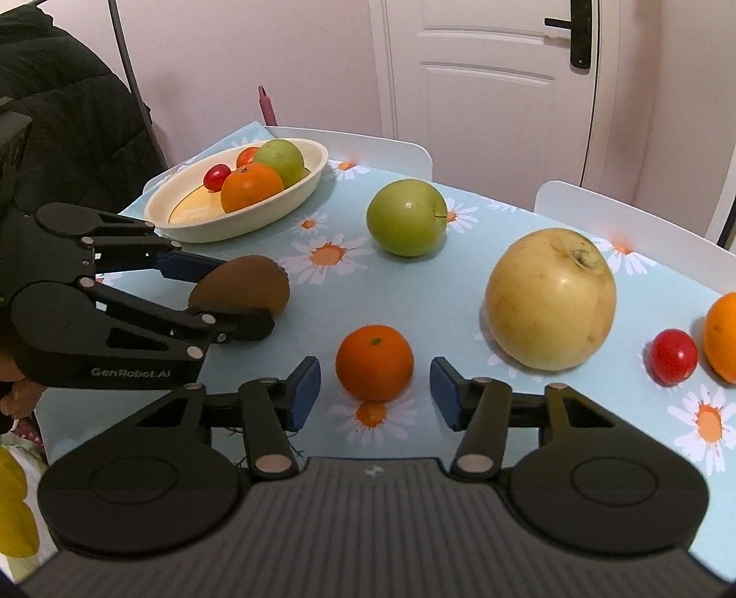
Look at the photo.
Operator: Putting the big yellow apple near 551,299 into the spot the green apple near 407,217 currently occupies means moving it which way in the image, right or left? Answer in JSON.
Robot: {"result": "left"}
Operator: In a re-render with exponential distance fog, which would show weaker contrast, the green apple near 407,217 or the big yellow apple near 551,299? Answer in JSON.
Robot: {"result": "the green apple"}
Operator: If you sort the green apple near 407,217 and the big yellow apple near 551,299 by negative x ascending, which is at index 0, the big yellow apple near 551,299 or the green apple near 407,217? Answer in JSON.
Robot: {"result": "the big yellow apple"}
